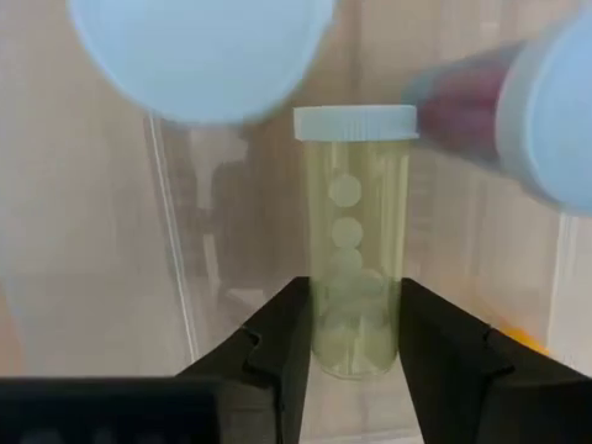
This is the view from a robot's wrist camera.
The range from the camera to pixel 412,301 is 8.9 cm.
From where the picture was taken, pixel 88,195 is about 11.3 cm away.
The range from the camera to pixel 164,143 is 11.0 cm.
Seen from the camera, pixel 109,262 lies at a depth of 11.9 cm.
